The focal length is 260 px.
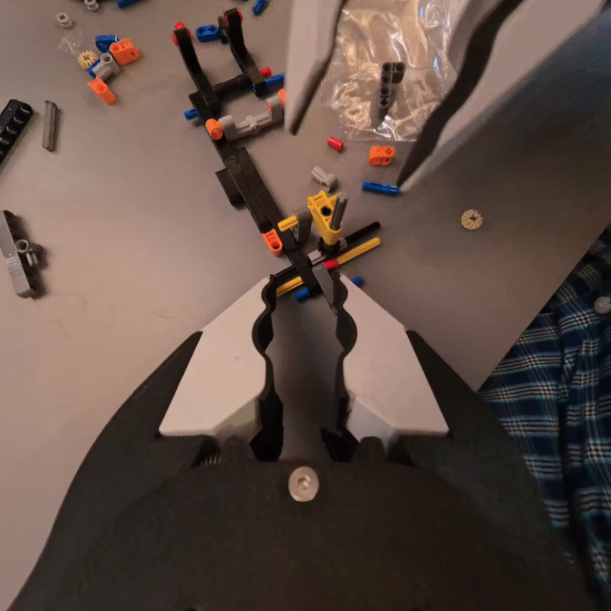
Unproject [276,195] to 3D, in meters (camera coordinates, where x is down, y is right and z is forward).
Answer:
(-0.070, -0.019, 0.164)

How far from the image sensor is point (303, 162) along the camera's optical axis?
0.168 m

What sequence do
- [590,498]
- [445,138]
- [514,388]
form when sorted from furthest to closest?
[514,388] > [590,498] > [445,138]

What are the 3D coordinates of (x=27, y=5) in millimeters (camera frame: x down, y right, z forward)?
(-209, -194, 179)

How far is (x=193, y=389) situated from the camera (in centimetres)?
7.2

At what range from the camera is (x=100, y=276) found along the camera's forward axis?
154mm

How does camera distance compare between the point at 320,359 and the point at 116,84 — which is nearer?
the point at 320,359

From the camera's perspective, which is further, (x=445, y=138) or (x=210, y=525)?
(x=445, y=138)

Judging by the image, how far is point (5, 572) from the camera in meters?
0.131

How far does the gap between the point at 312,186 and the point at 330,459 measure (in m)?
0.164

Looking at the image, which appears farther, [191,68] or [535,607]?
[191,68]

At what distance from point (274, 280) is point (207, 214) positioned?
0.070 metres

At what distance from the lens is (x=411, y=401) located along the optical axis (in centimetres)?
6.9

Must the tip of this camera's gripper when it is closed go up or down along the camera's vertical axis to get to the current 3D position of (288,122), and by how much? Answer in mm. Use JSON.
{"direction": "up", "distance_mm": 53}

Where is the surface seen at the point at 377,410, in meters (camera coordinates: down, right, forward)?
(0.027, 0.019, 0.066)

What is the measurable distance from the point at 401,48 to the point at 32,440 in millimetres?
335

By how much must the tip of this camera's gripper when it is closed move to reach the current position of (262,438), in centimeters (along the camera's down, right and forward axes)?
(8.9, -2.4, -1.0)

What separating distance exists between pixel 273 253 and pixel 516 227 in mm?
155

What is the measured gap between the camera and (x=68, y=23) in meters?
0.175

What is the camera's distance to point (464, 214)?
0.532ft

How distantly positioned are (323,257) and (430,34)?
0.184 m

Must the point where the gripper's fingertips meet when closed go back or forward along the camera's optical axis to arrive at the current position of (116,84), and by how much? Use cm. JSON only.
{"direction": "forward", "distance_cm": 2.0}

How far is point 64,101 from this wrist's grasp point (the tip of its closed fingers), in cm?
20.0

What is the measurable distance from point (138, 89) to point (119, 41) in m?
0.034

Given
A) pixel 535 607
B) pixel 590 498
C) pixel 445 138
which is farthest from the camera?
pixel 590 498

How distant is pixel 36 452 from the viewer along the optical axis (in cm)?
14.0

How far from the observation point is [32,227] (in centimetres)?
15.7
